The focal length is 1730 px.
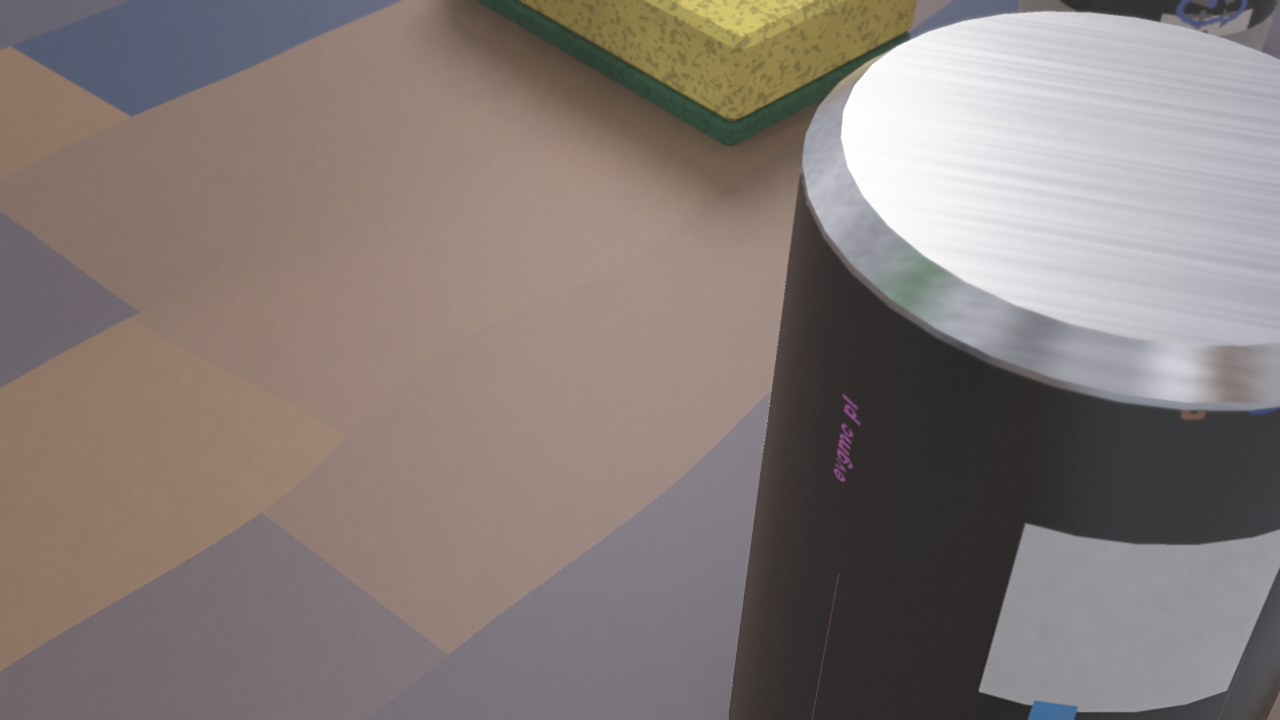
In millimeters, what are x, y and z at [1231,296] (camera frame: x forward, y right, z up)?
(177, 60, 6)

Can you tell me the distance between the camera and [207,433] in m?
0.312

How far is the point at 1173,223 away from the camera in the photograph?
0.186m

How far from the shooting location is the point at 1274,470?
178 mm

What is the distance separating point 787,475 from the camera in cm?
21.3

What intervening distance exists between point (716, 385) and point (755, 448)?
18 millimetres

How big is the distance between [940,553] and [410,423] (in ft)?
0.477

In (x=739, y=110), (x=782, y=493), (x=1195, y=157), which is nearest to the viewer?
(x=1195, y=157)

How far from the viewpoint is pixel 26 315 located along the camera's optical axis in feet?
1.098

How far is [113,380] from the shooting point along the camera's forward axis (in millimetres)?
322

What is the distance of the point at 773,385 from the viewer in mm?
219

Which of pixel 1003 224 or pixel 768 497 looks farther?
pixel 768 497

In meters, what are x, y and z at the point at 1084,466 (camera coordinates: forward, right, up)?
(0.177, 0.046, -0.011)

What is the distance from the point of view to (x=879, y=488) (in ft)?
0.639

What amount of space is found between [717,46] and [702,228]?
42 mm

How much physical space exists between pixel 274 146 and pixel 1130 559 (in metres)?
0.248

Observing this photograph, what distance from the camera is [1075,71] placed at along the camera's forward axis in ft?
0.686

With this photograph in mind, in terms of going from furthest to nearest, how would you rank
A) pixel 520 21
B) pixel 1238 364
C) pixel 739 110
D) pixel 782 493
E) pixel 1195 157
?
1. pixel 520 21
2. pixel 739 110
3. pixel 782 493
4. pixel 1195 157
5. pixel 1238 364

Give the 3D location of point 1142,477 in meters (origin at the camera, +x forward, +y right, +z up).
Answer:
(0.177, 0.051, -0.012)

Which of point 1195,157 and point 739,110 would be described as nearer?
point 1195,157

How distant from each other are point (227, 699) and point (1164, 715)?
14.1 centimetres

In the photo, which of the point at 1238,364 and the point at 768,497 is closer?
the point at 1238,364

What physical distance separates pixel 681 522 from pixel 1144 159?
0.128 m
